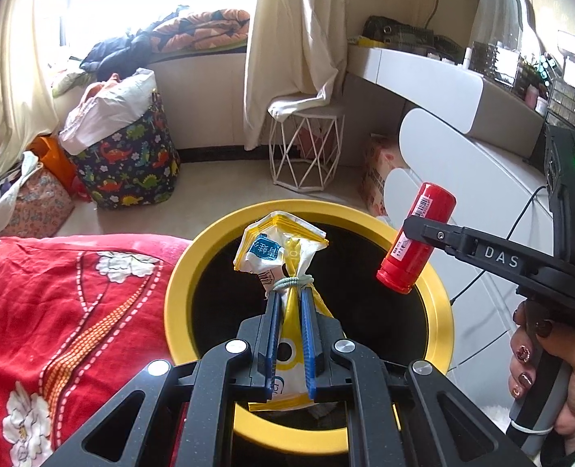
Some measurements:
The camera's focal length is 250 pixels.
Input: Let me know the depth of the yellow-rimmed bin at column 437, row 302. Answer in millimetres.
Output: 215mm
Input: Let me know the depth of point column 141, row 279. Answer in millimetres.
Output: 229mm
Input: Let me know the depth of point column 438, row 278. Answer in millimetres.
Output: 232mm
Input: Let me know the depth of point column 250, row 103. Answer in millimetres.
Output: 1038mm
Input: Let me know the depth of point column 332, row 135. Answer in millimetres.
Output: 1130mm
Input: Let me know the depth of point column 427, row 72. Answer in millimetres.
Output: 471mm
